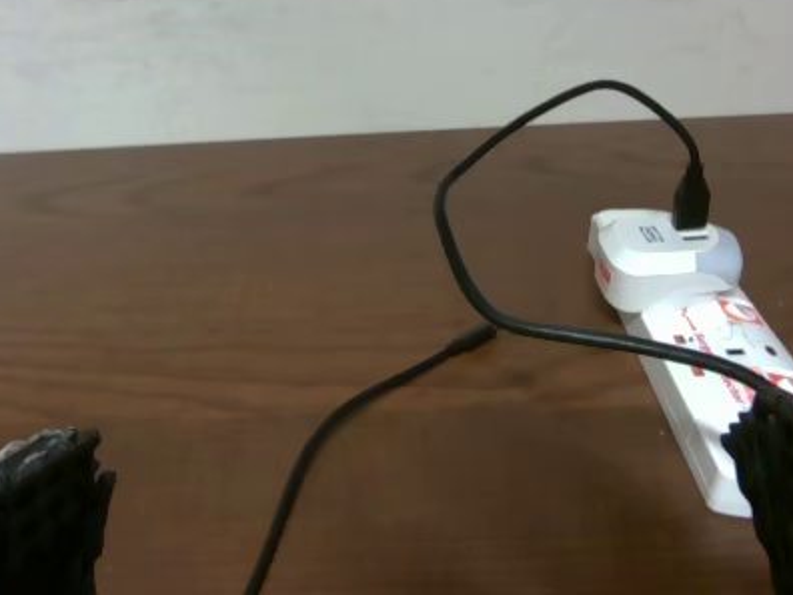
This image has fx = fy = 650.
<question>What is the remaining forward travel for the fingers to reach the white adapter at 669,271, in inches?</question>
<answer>Around 8.6 in</answer>
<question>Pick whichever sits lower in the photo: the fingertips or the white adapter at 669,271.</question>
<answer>The fingertips</answer>
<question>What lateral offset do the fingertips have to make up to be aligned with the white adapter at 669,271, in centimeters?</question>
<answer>Right by 13.8 cm</answer>
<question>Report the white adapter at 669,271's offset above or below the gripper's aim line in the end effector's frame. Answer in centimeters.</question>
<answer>Down by 8.3 cm</answer>
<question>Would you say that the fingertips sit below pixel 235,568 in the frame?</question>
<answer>No</answer>
